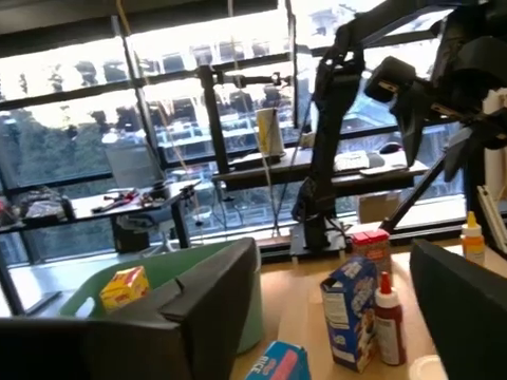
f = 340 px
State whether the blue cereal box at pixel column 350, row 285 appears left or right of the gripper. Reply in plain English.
To line up with the blue cereal box at pixel column 350, row 285, the gripper must shift right.

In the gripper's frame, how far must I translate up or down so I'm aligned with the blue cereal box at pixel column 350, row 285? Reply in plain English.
In the gripper frame, the vertical correction needed to align with the blue cereal box at pixel column 350, row 285 is 18.4cm down.

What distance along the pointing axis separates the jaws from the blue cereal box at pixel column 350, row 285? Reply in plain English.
The approach-axis offset between the TCP and the blue cereal box at pixel column 350, row 285 is 24.5cm.

